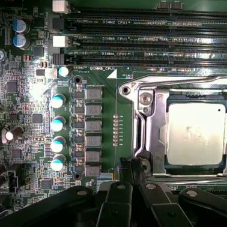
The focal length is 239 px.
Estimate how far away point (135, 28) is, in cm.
15.7
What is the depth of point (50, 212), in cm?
8.7
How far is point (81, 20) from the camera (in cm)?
15.5
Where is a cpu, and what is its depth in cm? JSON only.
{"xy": [196, 135], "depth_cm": 16.0}
